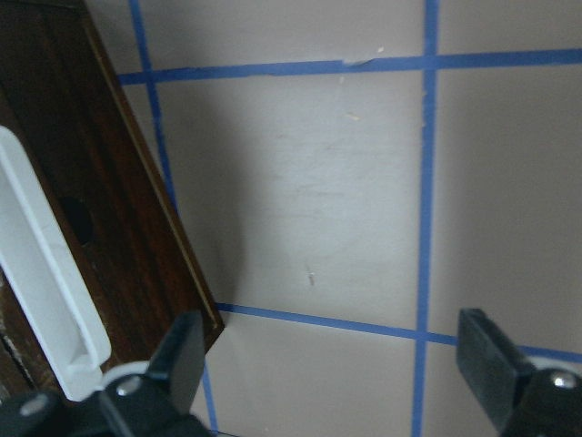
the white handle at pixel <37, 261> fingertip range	19 centimeters.
